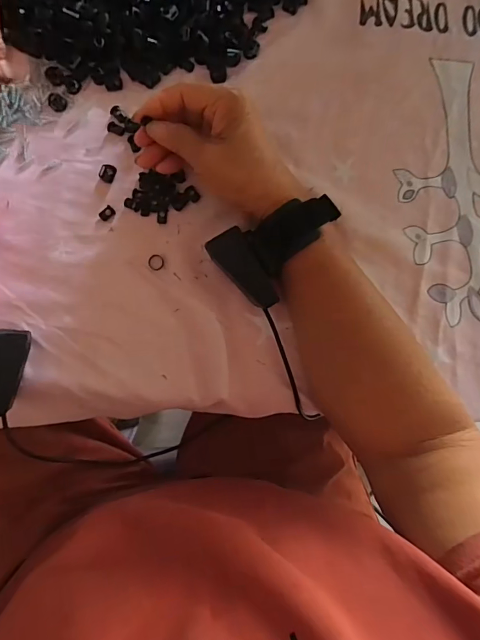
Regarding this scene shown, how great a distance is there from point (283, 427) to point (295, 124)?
288 mm

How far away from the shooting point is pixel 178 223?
1.228ft

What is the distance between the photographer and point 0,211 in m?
0.369

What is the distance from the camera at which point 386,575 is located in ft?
0.830

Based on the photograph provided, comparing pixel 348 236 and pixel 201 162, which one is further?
pixel 348 236

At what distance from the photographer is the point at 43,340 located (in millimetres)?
368

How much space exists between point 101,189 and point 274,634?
0.347 meters

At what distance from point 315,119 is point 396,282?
0.161 metres

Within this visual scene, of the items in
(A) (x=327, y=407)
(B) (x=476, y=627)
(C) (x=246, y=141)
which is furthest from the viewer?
(A) (x=327, y=407)

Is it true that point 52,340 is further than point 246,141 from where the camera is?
Yes

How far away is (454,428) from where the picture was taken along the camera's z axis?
0.305 meters

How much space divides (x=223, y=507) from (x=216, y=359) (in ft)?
0.384

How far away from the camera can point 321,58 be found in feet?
1.226

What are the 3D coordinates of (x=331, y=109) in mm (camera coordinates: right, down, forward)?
(80, -186, 374)

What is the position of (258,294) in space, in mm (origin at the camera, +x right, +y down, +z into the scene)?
(15, -22, 350)

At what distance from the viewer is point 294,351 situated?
1.213 feet

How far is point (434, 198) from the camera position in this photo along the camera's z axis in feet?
1.246

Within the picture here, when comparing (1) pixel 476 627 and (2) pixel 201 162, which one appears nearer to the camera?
(1) pixel 476 627

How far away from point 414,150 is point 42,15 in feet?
1.123

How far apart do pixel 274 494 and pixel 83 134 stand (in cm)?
35.2

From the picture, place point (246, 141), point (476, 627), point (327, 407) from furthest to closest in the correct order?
point (327, 407) → point (246, 141) → point (476, 627)

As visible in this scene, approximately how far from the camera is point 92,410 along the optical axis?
403 mm

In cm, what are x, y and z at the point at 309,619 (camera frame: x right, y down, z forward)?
(3.5, 15.4, 22.2)
